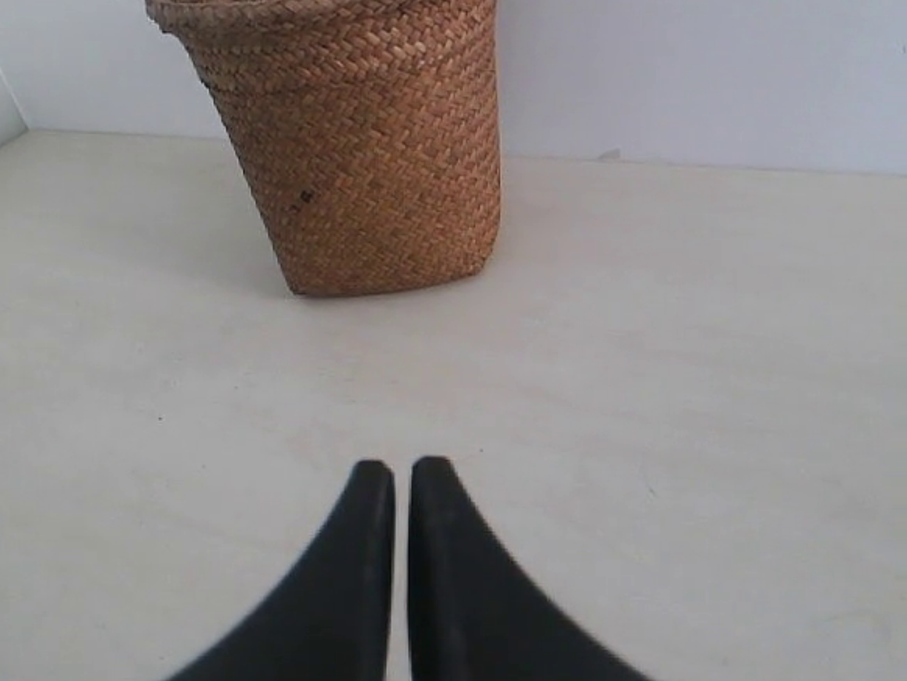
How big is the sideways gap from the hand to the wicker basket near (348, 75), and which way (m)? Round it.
Roughly 0.03 metres left.
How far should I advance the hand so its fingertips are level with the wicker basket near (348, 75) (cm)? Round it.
Around 39 centimetres to go.
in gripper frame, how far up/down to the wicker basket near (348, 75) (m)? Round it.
Move the gripper 0.04 metres up.
